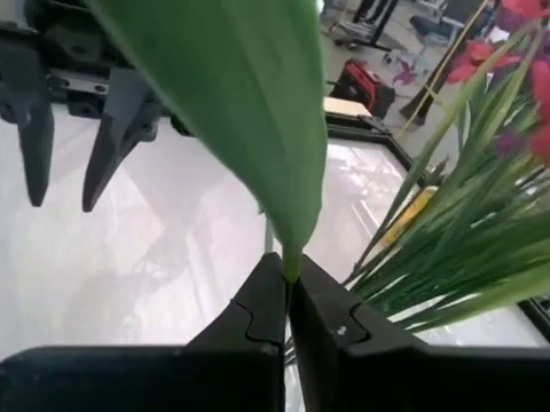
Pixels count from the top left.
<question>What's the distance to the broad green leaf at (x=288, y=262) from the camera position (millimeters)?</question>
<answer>94 millimeters</answer>
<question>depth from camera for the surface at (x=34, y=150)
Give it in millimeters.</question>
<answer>176 millimeters</answer>
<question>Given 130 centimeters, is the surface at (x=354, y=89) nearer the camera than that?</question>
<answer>no</answer>
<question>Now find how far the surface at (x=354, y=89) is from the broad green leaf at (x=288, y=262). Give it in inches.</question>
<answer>112.6 inches</answer>
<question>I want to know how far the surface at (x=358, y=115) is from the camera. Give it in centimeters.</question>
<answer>82.8 centimeters</answer>
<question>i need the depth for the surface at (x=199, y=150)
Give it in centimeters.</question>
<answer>56.1 centimeters</answer>
